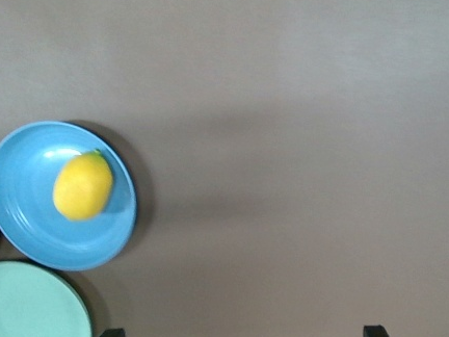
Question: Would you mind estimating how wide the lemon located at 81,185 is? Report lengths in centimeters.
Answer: 7.6 cm

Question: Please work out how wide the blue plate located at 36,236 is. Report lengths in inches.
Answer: 8.1 in

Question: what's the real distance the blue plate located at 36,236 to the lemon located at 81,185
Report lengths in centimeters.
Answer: 14.9 cm

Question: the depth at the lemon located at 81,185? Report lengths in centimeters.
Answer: 47.2 cm

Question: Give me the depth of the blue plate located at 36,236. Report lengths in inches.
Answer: 21.8 in

